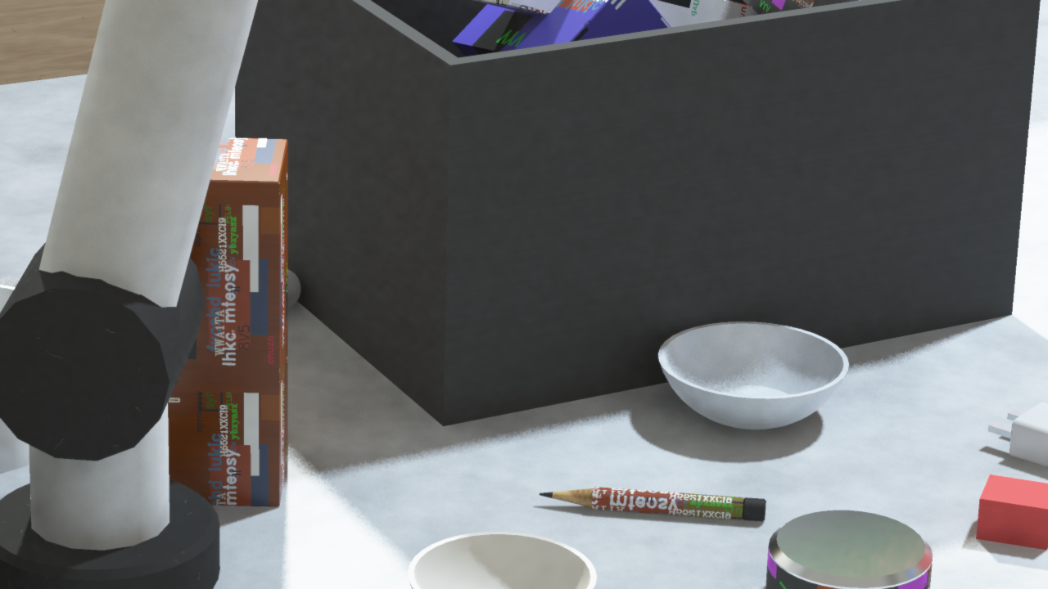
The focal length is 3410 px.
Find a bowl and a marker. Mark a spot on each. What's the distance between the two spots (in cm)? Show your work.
Bowl: pixel (752, 372), depth ≈ 202.8 cm
Marker: pixel (665, 503), depth ≈ 186.3 cm
Gap in the image plane ≈ 9.0 cm
Depth gap = 202.8 − 186.3 = 16.5 cm
Straight-line distance = √(gap in the image plane² + depth gap²) = √(9.0² + 16.5²) = 18.8 cm
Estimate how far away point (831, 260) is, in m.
2.06
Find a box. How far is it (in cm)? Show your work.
Location: (238, 334)
Edges: (228, 137), (228, 505)
Size in pixels = 505 − 137 = 368 px
Physical size ≈ 20.1 cm
Depth = focal length × physical size ÷ size in pixels = 3410 × 20.1 ÷ 368 = 186.3 cm
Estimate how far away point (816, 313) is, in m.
2.07
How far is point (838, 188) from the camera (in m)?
2.04
